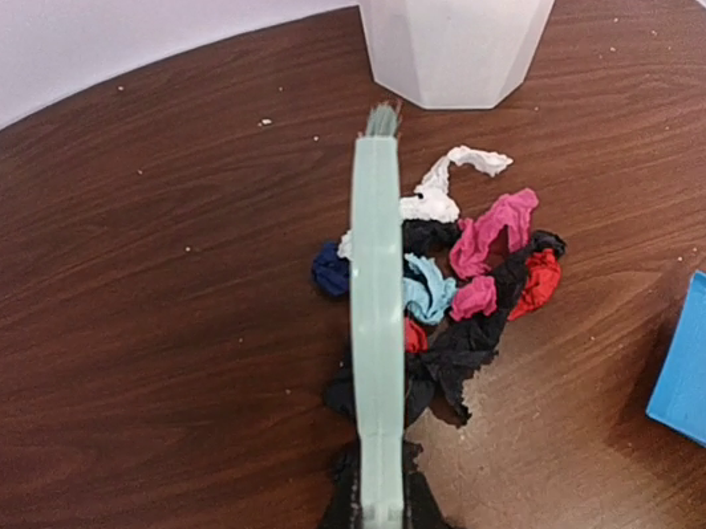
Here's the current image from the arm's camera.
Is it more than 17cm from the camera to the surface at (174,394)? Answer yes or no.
yes
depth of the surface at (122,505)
24.3cm
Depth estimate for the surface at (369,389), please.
8.5cm
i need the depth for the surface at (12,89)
43.2cm
